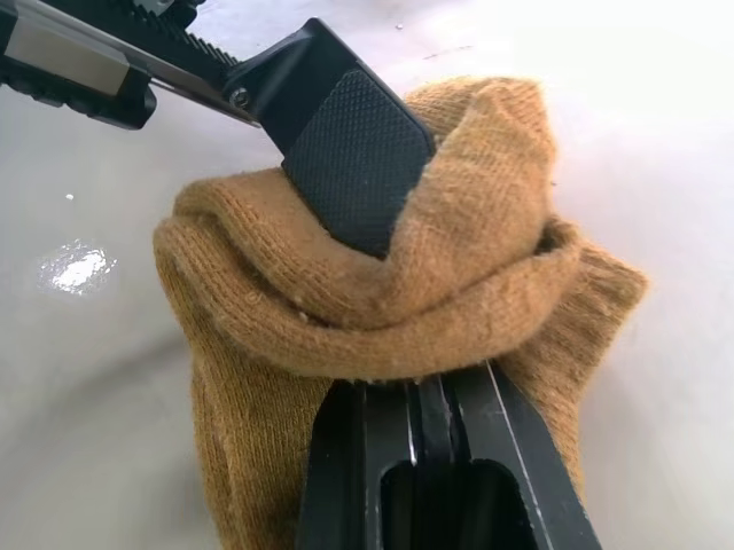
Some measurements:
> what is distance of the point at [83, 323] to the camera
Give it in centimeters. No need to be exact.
12 centimeters
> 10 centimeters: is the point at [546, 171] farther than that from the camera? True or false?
false
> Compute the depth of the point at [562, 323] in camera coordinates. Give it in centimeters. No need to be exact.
8 centimeters
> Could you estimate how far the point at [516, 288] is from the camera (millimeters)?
63 millimeters
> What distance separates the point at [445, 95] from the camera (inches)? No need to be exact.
3 inches
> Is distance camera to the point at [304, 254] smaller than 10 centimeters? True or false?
true
